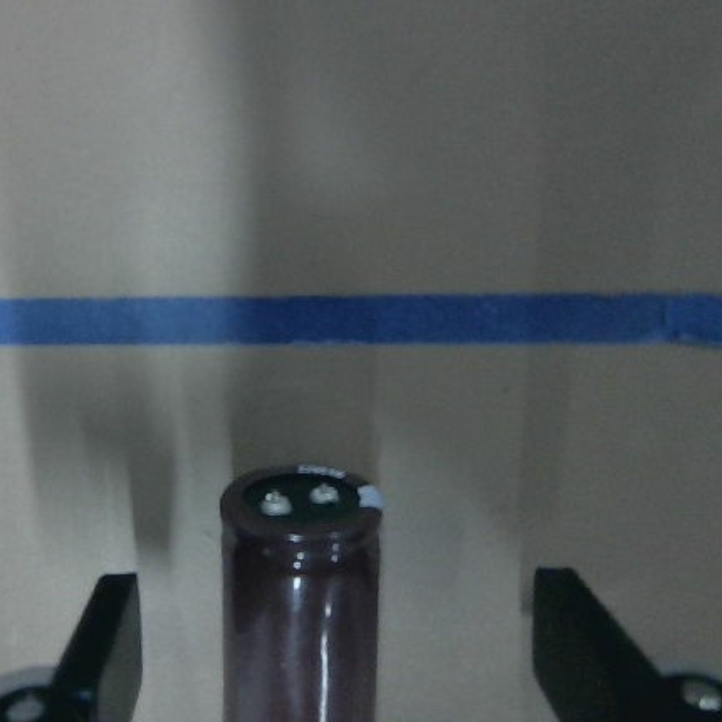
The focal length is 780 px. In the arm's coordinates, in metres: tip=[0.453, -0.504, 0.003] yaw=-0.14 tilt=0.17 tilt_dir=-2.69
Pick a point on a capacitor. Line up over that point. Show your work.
Capacitor: pixel (298, 524)
Going straight down, the gripper lands at: (331, 600)
Offset right in the picture ~ -0.005 m
Offset up in the picture ~ 0.022 m
Picture right, in the arm's axes = (cos(yaw), sin(yaw)) = (cos(-0.14), sin(-0.14)) = (0.990, -0.140)
Picture up, in the arm's axes = (-sin(yaw), cos(yaw)) = (0.140, 0.990)
Move = offset right * picture right + offset up * picture up = -0.005 * (0.990, -0.140) + 0.022 * (0.140, 0.990) = (-0.002, 0.022) m
Target = tip + move = (0.453, -0.504) + (-0.002, 0.022) = (0.451, -0.482) m
Distance to move = sqrt((-0.002)**2 + 0.022**2) = 0.022 m
Lined up before the move (within 0.02 m)? 0.022 >= 0.02, so no
